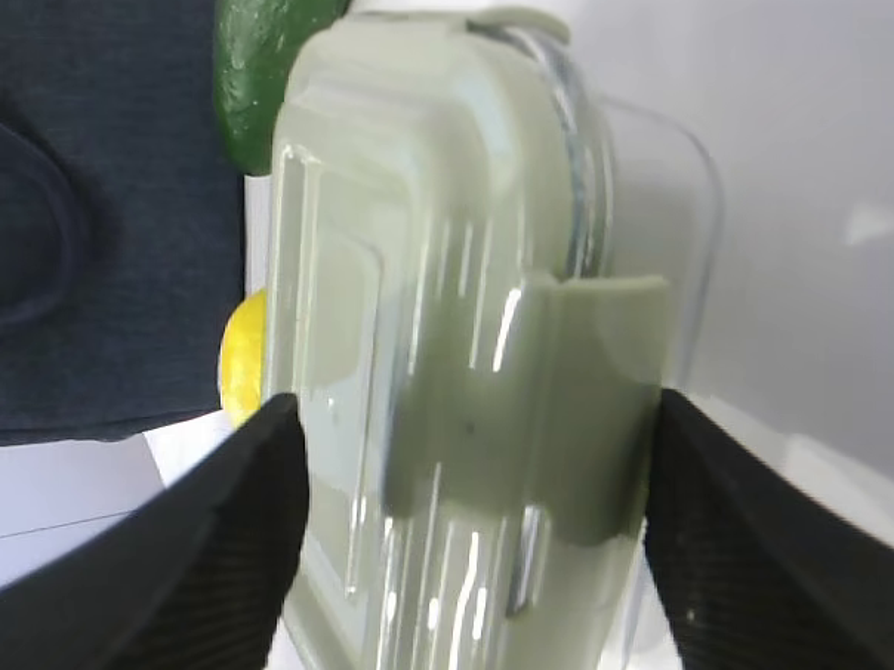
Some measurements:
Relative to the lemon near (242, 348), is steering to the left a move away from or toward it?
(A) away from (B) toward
(B)
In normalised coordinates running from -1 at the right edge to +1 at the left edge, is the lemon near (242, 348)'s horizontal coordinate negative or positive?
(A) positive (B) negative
(A)
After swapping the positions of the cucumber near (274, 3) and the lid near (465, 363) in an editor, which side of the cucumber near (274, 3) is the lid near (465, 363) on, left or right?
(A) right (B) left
(B)
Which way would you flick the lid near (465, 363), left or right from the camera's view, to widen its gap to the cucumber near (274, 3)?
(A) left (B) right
(B)
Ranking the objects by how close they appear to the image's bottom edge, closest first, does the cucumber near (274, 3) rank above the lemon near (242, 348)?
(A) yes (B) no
(B)
